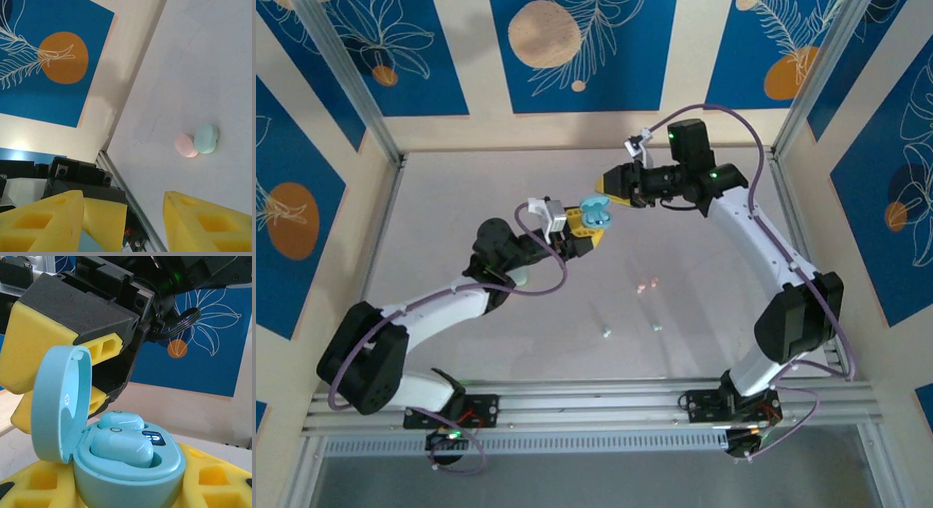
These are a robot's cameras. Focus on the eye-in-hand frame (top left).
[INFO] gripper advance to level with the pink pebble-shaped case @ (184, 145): 30.6 cm
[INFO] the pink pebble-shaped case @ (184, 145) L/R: right
